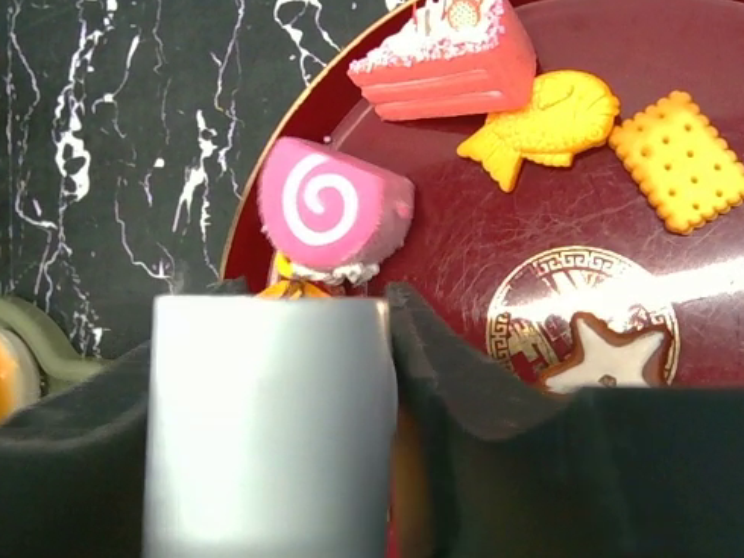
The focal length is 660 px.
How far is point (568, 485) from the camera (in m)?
0.04
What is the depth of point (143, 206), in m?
0.35
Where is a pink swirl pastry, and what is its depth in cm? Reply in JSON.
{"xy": [336, 203], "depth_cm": 26.2}
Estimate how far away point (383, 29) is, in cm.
28.0
